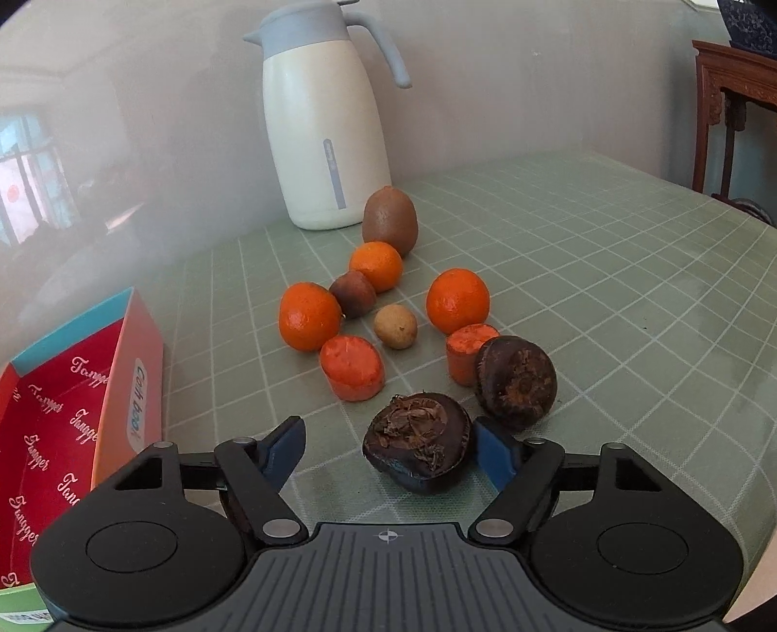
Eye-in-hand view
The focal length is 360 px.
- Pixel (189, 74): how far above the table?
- approx. 9.2 in
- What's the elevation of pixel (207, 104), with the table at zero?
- approx. 7.2 in
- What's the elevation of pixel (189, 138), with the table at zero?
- approx. 5.8 in
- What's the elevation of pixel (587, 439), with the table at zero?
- approx. 0.0 in
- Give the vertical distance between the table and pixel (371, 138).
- approx. 3.5 in
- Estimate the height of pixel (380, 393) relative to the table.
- approx. 0.0 in
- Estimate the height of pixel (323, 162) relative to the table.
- approx. 3.0 in
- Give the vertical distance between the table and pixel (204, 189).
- approx. 2.9 in
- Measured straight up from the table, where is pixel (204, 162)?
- approx. 4.3 in
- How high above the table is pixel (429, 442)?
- approx. 1.0 in
